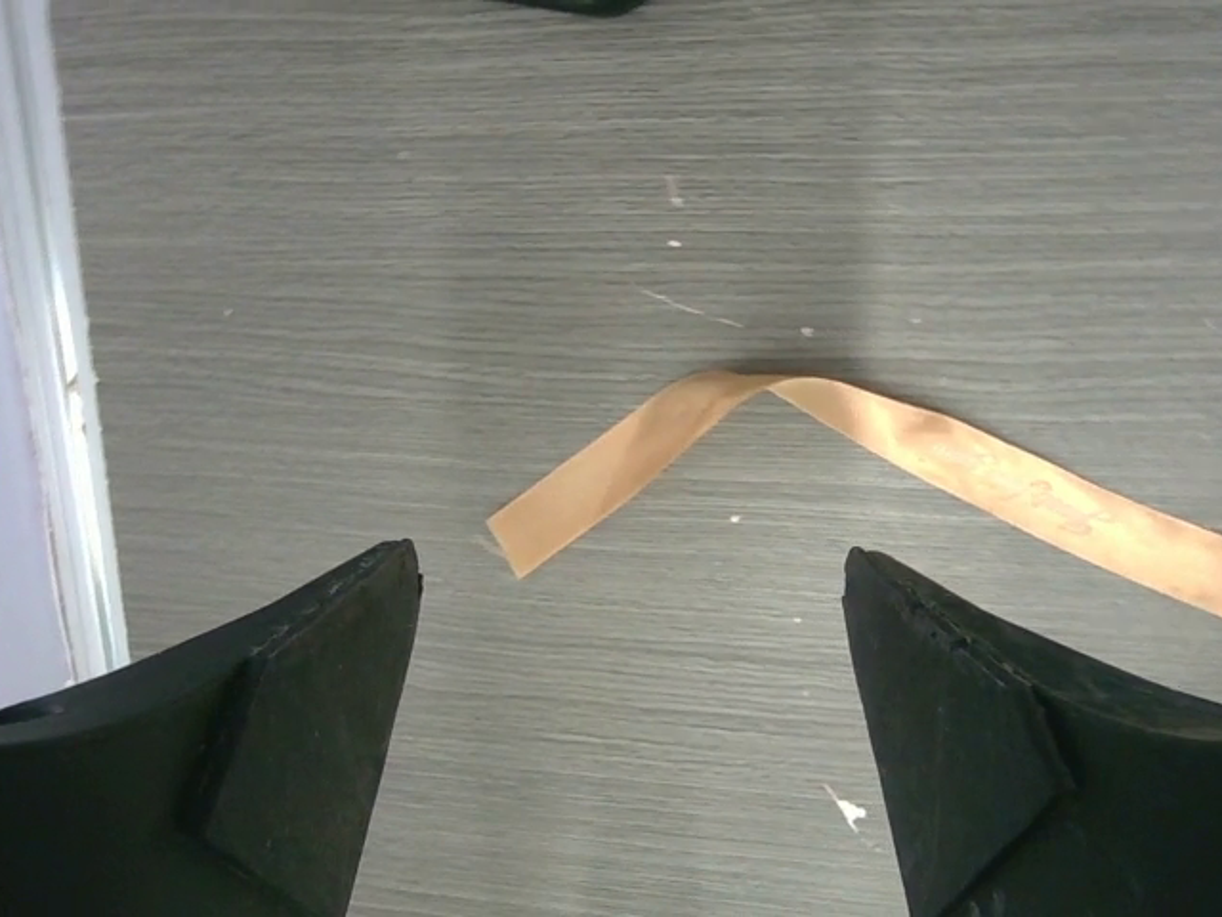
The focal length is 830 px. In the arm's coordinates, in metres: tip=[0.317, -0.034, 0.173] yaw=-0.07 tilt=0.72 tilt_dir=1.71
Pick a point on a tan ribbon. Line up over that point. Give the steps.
Tan ribbon: pixel (1123, 535)
Where the gripper would land: (707, 438)
Error right in the picture ≈ 0.145 m
Error up in the picture ≈ -0.030 m
Picture right, in the arm's axes = (cos(yaw), sin(yaw)) = (cos(-0.07), sin(-0.07)) = (0.998, -0.070)
Picture up, in the arm's axes = (-sin(yaw), cos(yaw)) = (0.070, 0.998)
Move = error right * picture right + error up * picture up = 0.145 * (0.998, -0.070) + (-0.030) * (0.070, 0.998) = (0.143, -0.040) m
Target = tip + move = (0.317, -0.034) + (0.143, -0.040) = (0.460, -0.074) m
Length of the move = sqrt(0.143^2 + (-0.040)^2) = 0.148 m
Lined up to begin with (within 0.02 m)? 0.148 >= 0.02, so no
